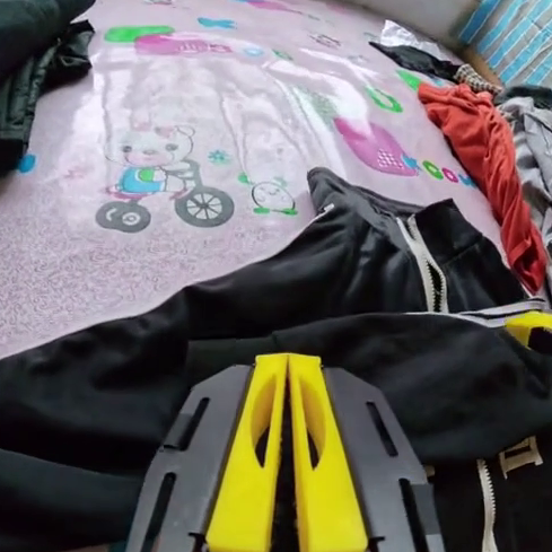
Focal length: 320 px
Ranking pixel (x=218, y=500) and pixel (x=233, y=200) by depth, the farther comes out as pixel (x=233, y=200).
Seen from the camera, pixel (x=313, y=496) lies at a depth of 61 mm.
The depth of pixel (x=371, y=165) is 458 mm.
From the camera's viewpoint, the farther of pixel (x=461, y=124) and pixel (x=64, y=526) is pixel (x=461, y=124).
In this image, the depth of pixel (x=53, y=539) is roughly 122 mm.
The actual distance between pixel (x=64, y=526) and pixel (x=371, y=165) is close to 529 mm.
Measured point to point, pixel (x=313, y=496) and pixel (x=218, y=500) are 23 mm apart.
